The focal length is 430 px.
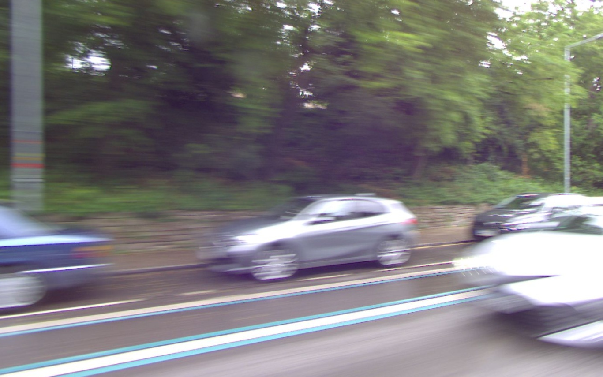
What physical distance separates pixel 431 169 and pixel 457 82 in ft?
31.8

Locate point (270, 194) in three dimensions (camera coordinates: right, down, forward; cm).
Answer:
(-85, 16, 1236)

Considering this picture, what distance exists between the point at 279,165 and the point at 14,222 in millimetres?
10313

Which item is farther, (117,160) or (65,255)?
(117,160)

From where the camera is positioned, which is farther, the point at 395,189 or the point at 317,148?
the point at 317,148

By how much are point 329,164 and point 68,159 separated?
26.8 feet

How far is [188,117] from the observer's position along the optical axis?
18.8 meters

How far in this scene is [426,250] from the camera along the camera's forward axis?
10570mm

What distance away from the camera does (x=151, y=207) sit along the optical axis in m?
10.4

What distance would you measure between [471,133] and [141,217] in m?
14.8

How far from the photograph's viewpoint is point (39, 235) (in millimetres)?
6089

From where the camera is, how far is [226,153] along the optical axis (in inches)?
630

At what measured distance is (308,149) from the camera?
710 inches

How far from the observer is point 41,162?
40.1 feet

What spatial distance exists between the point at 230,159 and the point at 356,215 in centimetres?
683

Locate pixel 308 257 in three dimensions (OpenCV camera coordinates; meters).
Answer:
(0.13, 1.19, 7.88)

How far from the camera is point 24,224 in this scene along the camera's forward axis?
6126mm

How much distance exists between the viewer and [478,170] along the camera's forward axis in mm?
21114

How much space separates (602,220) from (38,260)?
8.11 meters

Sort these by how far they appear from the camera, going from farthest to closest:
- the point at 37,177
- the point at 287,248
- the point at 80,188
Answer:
the point at 37,177
the point at 80,188
the point at 287,248

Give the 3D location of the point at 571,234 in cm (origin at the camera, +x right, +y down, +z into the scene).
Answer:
(330, 54, 510)

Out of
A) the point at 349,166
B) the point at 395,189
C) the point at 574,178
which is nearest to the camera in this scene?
the point at 395,189

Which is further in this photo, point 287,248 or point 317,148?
point 317,148
